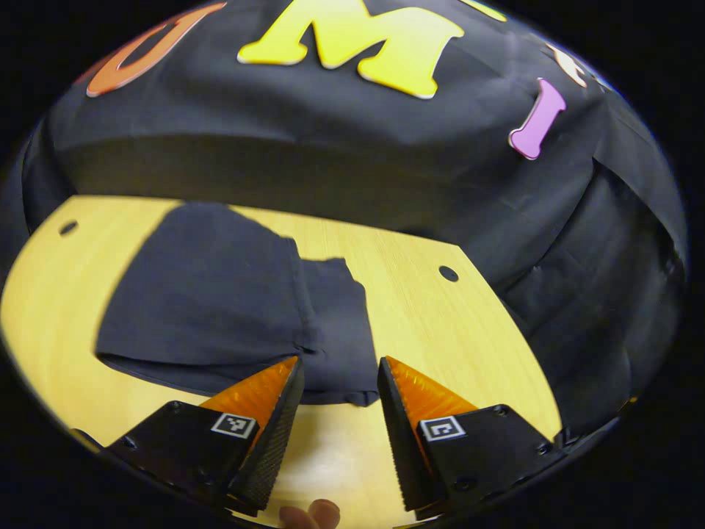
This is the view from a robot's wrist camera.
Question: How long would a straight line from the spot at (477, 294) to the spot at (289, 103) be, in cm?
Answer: Roughly 57.4 cm.

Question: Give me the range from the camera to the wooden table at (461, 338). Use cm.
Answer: Approximately 37.3 cm.

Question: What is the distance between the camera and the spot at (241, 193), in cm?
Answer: Roughly 38.2 cm from the viewpoint.

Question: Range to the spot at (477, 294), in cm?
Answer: About 49.3 cm.

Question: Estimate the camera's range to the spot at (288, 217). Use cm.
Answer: Somewhere near 45.2 cm.

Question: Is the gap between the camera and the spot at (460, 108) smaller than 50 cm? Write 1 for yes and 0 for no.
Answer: 1

